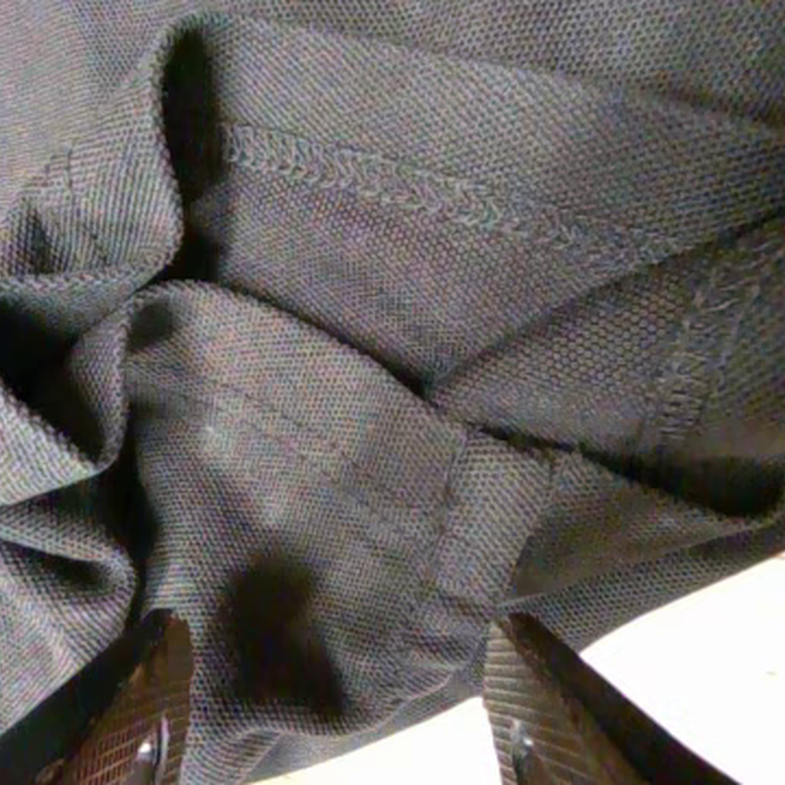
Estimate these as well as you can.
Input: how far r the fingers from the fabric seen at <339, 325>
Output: 4.7cm
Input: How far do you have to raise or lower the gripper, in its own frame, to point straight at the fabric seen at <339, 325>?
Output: up: 3.4cm
